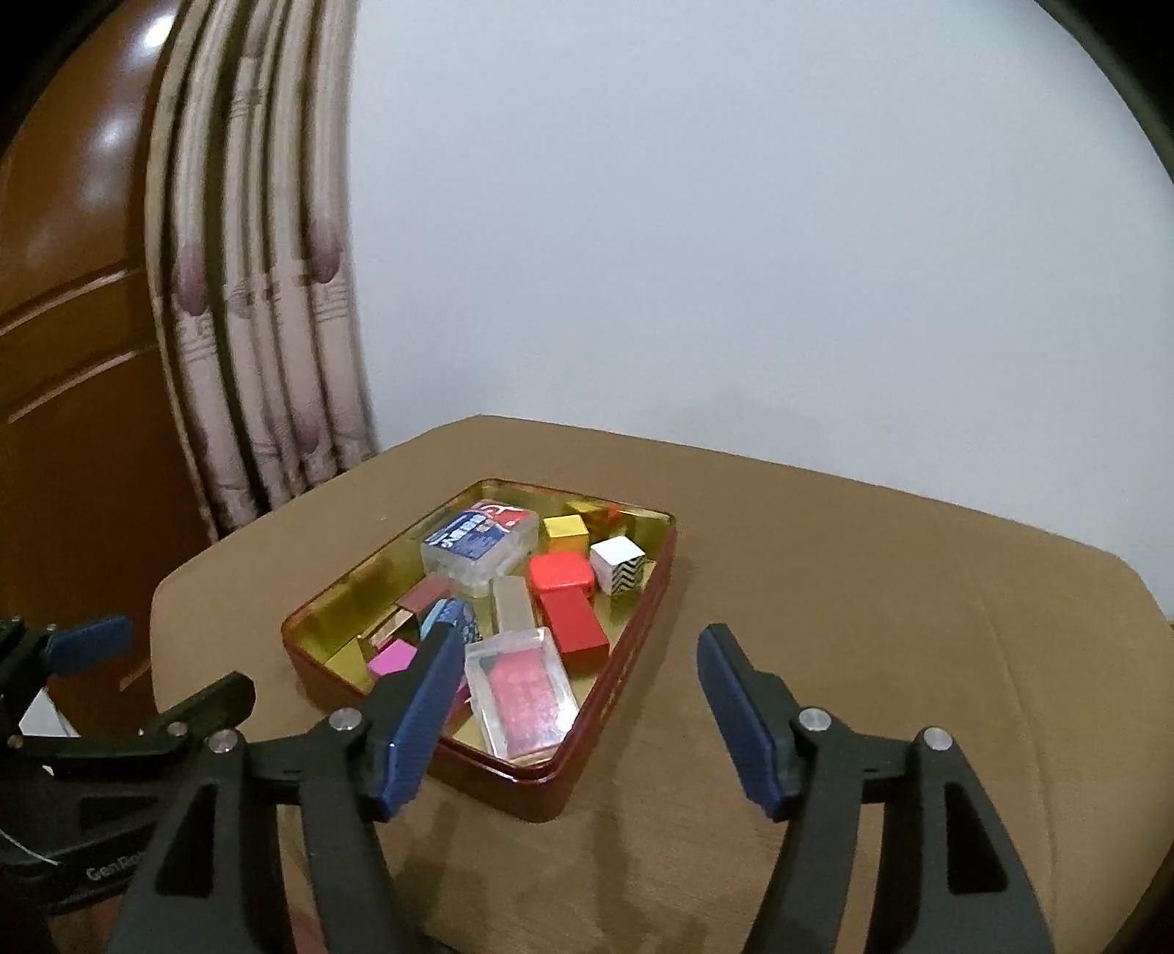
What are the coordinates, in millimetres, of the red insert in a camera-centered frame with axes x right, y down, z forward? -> (-28, 101, 227)
